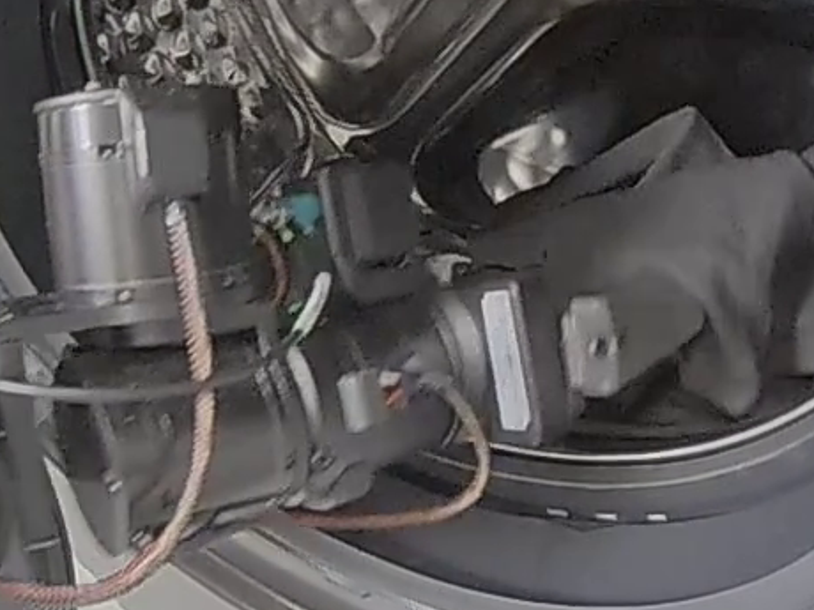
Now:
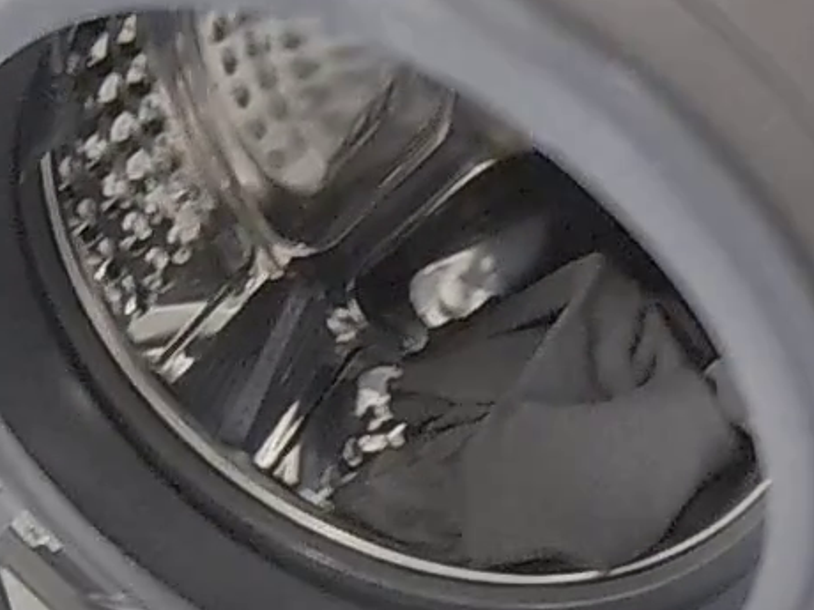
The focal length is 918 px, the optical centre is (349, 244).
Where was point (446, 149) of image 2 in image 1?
[508, 13]
